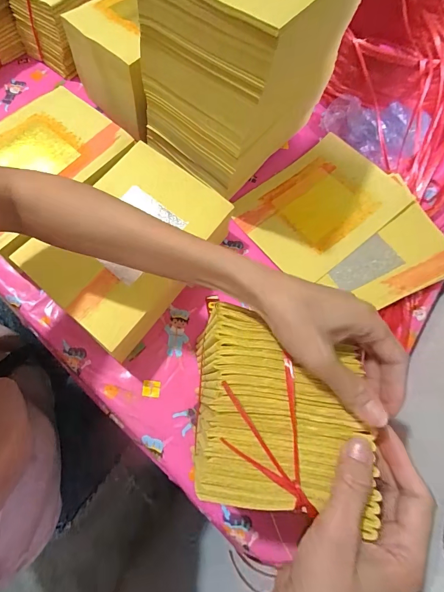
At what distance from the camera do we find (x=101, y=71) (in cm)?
42.4

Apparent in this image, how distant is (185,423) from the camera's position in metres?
0.433

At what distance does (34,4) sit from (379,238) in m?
0.651

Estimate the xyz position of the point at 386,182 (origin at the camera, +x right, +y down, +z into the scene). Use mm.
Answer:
(247, -182, 539)

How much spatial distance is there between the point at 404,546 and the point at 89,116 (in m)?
0.527

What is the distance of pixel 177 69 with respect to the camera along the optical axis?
1.073 feet

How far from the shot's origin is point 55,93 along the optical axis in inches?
16.73

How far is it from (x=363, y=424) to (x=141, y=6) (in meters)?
0.418

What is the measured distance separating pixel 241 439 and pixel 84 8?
570mm

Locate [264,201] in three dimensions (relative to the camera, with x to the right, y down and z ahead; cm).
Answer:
(6.3, -15.3, 52.8)

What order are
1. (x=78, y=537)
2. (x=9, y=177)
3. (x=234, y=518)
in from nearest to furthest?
(x=9, y=177)
(x=234, y=518)
(x=78, y=537)

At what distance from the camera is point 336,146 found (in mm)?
550

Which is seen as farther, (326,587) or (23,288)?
(23,288)

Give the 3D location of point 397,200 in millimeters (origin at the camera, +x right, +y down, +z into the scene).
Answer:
(257, -151, 535)

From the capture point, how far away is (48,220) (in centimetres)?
26.3

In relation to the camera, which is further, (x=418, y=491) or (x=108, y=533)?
(x=108, y=533)

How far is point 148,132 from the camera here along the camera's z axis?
466 mm

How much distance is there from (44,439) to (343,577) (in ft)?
1.225

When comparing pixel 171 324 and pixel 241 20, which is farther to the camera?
pixel 171 324

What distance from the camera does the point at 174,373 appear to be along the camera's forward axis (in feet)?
1.460

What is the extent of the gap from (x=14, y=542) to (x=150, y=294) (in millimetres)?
312

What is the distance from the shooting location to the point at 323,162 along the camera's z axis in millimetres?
549

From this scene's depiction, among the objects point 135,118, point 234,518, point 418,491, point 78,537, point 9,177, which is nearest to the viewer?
point 9,177
